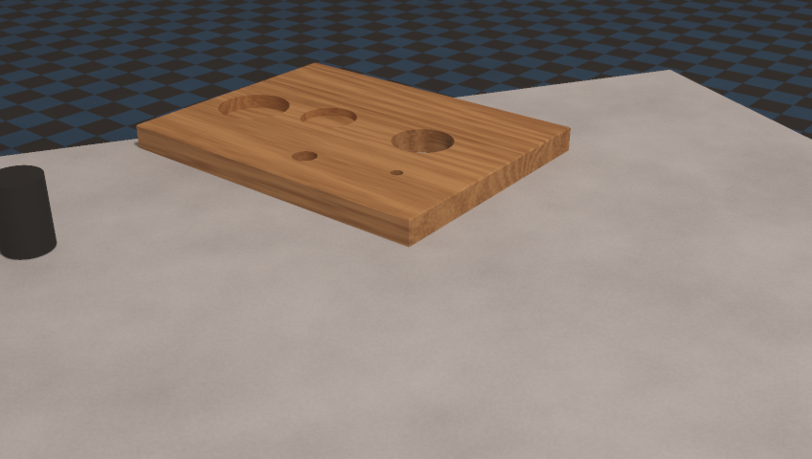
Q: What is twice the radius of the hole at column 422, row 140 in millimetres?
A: 24
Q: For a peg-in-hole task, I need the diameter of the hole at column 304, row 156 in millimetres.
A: 9
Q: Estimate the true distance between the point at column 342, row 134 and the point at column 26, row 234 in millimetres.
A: 123
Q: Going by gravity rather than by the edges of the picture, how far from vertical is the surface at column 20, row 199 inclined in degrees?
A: 0
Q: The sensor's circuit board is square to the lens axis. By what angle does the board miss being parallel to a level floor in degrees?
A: 63
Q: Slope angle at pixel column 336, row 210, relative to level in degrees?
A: 90
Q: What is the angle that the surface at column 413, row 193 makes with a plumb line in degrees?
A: 90
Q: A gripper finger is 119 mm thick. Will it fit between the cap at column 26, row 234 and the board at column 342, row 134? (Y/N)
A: N
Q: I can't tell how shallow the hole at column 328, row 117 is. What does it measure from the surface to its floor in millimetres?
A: 3
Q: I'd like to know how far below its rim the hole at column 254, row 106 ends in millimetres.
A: 6
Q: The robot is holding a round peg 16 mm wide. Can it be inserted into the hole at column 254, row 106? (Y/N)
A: Y
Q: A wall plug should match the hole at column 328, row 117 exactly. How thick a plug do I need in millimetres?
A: 23
